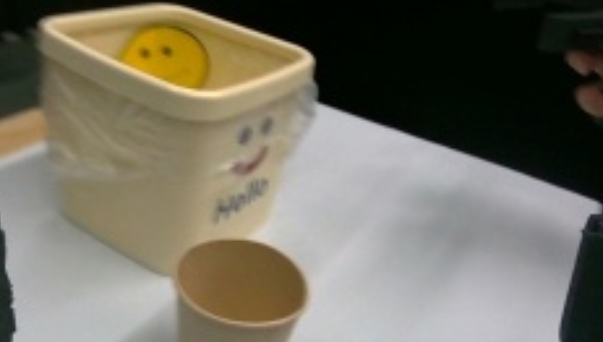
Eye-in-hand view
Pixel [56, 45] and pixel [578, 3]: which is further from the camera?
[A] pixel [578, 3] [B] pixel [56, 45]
A
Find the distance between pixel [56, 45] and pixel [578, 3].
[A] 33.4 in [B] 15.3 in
B
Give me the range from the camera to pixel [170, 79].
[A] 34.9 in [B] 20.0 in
B
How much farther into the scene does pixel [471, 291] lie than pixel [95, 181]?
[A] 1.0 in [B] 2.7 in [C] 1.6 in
B
